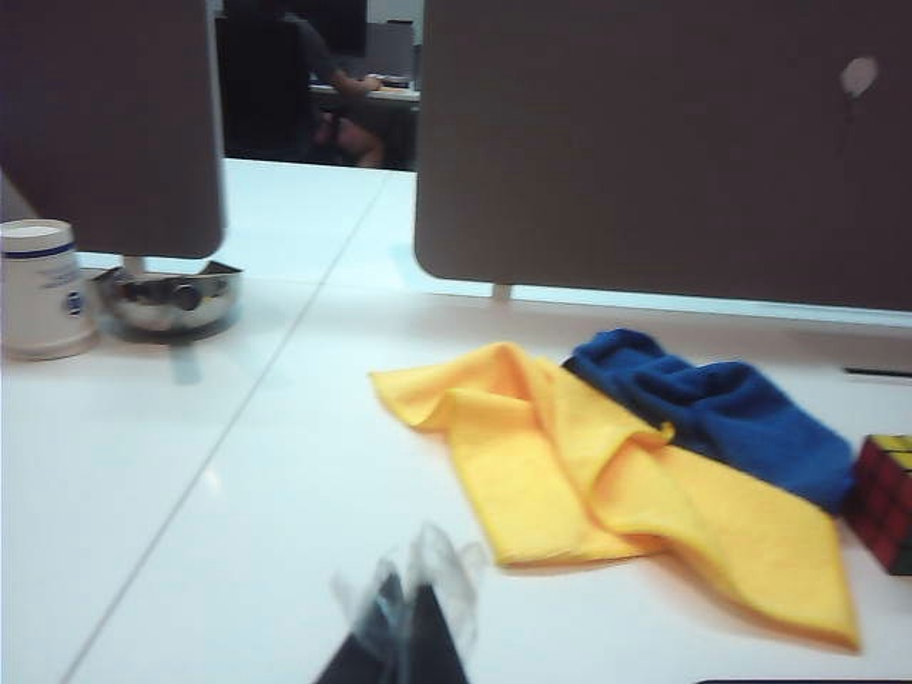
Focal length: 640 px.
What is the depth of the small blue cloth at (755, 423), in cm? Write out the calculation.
Real size ≈ 21.7 cm
Edges: (579, 345), (853, 466)
Apparent size = √((853 − 579)² + (466 − 345)²) = 300 px
Distance = focal length × real size / apparent size = 640 × 21.7 / 300 = 46.3 cm
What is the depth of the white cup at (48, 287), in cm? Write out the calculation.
Real size ≈ 11.3 cm
Edges: (47, 219), (51, 360)
Apparent size = √((51 − 47)² + (360 − 219)²) = 141 px
Distance = focal length × real size / apparent size = 640 × 11.3 / 141 = 51.3 cm
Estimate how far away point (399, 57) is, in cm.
391.4
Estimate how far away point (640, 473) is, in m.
0.393
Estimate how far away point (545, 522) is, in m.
0.371
